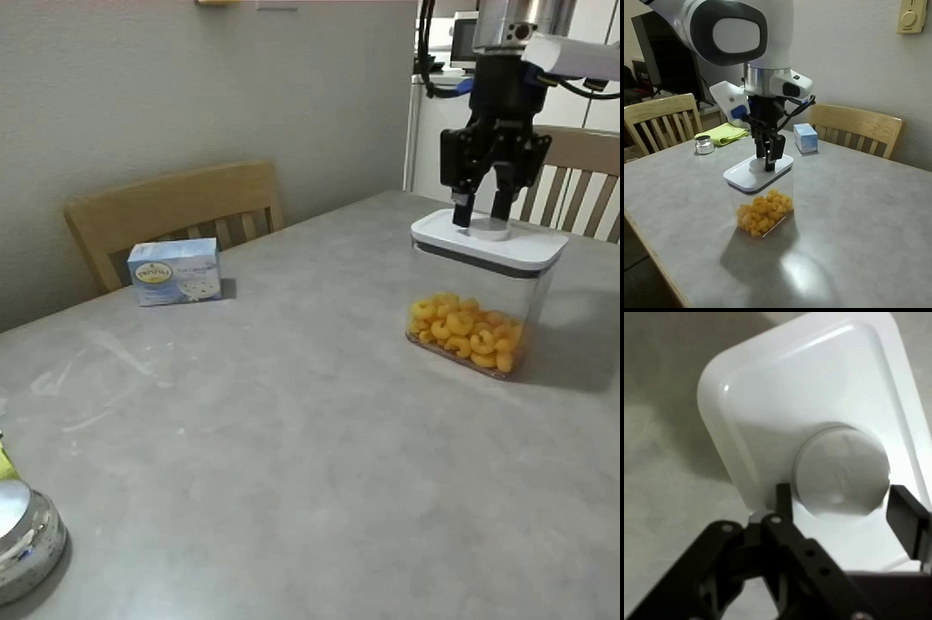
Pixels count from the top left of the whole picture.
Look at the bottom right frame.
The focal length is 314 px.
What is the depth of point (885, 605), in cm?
8.4
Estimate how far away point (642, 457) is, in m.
0.31
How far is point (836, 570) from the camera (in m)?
0.09
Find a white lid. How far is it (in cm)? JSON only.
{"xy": [811, 389], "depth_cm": 15.7}
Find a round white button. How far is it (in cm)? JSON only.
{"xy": [842, 471], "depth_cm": 15.9}
